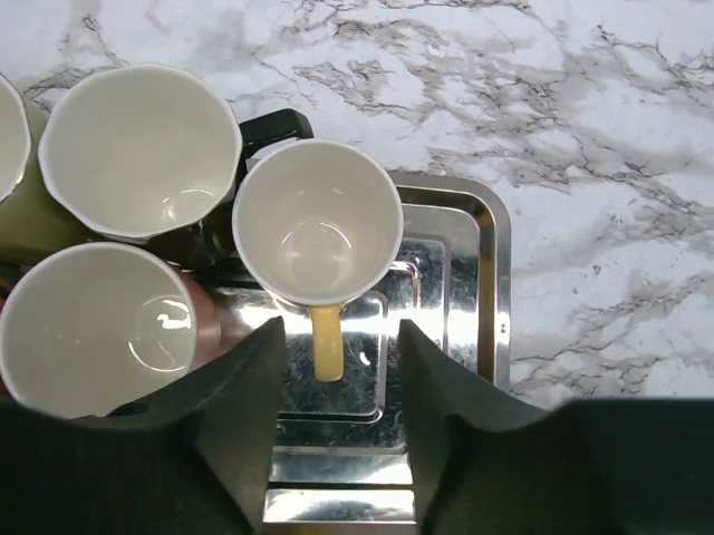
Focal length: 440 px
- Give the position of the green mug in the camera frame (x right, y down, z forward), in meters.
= (-0.152, -0.021, 0.203)
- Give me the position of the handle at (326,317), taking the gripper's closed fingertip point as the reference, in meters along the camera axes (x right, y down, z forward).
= (-0.009, 0.002, 0.057)
